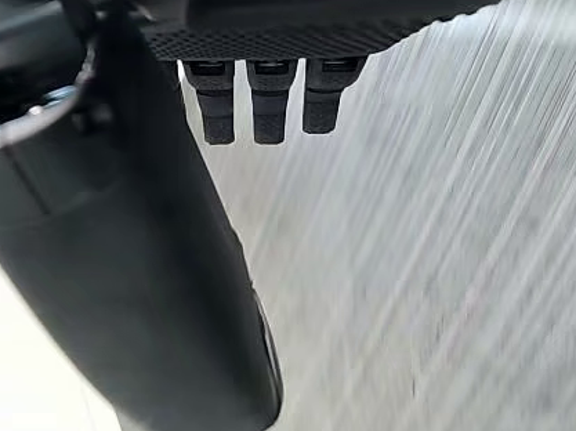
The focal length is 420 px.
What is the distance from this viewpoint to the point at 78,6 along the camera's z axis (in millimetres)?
46

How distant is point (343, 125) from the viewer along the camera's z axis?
900mm

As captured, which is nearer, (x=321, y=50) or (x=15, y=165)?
(x=15, y=165)

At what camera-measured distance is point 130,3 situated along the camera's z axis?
0.166ft

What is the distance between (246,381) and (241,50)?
0.204ft

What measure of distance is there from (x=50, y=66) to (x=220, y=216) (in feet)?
0.103

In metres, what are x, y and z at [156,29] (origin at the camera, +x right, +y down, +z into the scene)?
(-0.020, -0.028, 0.059)

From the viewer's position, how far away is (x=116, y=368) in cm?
6.1

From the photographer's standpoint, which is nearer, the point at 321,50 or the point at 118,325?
the point at 118,325

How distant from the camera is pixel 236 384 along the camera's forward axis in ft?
0.237

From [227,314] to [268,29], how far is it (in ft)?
0.154

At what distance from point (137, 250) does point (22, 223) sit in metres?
0.014

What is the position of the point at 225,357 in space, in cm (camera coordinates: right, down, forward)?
(-1.0, 2.2, 6.8)

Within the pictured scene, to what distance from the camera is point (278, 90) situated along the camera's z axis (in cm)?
14.1

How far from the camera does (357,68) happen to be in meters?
0.115

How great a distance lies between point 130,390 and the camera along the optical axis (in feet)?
0.210

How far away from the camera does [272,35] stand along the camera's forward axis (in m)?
0.075

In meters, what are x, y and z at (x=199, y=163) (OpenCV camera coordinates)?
(-0.013, -0.008, 0.059)
